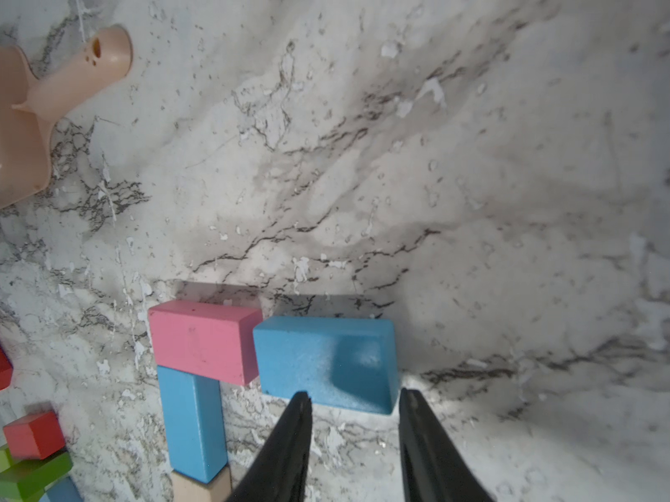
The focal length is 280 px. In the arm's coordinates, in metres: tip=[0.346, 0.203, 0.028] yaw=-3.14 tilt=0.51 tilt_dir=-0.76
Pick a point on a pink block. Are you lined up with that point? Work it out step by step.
Pink block: pixel (204, 341)
Where the gripper would land: (357, 399)
Gap right in the picture ≈ -0.075 m
Gap up in the picture ≈ 0.006 m
Picture right, in the arm's axes = (cos(yaw), sin(yaw)) = (cos(-3.14), sin(-3.14)) = (-1.000, -0.002)
Picture up, in the arm's axes = (-sin(yaw), cos(yaw)) = (0.002, -1.000)
Move = gap right × picture right + gap up × picture up = -0.075 × (-1.000, -0.002) + 0.006 × (0.002, -1.000) = (0.075, -0.006) m
Goal = tip + move = (0.346, 0.203) + (0.075, -0.006) = (0.421, 0.197) m
Length of the move = √(0.075² + (-0.006)²) = 0.075 m
Lined up (within 0.02 m)? 0.075 ≥ 0.02, so no
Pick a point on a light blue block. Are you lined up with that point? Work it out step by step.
Light blue block: pixel (323, 361)
Where the gripper would land: (357, 399)
Gap right in the picture ≈ -0.013 m
Gap up in the picture ≈ 0.010 m
Picture right, in the arm's axes = (cos(yaw), sin(yaw)) = (cos(-3.14), sin(-3.14)) = (-1.000, -0.002)
Picture up, in the arm's axes = (-sin(yaw), cos(yaw)) = (0.002, -1.000)
Move = gap right × picture right + gap up × picture up = -0.013 × (-1.000, -0.002) + 0.010 × (0.002, -1.000) = (0.013, -0.010) m
Goal = tip + move = (0.346, 0.203) + (0.013, -0.010) = (0.359, 0.193) m
Length of the move = √(0.013² + (-0.010)²) = 0.016 m
Lined up (within 0.02 m)? 0.016 < 0.02, so yes
